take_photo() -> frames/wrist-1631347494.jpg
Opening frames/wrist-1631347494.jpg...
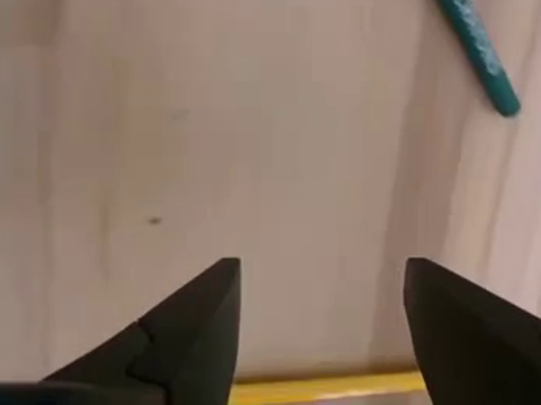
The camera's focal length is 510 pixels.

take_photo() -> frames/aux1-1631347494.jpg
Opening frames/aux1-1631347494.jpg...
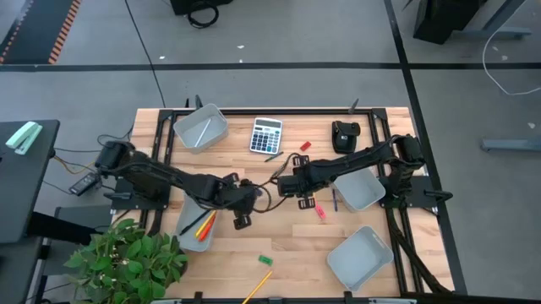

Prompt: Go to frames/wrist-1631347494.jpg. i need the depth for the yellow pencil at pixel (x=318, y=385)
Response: 18.5 cm

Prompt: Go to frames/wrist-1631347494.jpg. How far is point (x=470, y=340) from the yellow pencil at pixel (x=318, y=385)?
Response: 11.7 cm

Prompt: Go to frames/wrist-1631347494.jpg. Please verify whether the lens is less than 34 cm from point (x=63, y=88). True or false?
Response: true

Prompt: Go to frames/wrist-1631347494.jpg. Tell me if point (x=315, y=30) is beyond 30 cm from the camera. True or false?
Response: false

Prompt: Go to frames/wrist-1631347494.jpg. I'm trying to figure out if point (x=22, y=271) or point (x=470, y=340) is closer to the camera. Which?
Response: point (x=470, y=340)

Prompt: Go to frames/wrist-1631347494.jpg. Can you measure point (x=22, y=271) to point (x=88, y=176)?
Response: 3.3 cm

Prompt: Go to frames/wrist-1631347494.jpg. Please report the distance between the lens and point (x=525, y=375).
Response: 6.5 cm

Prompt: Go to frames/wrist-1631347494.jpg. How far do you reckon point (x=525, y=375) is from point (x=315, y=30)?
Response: 11.9 cm

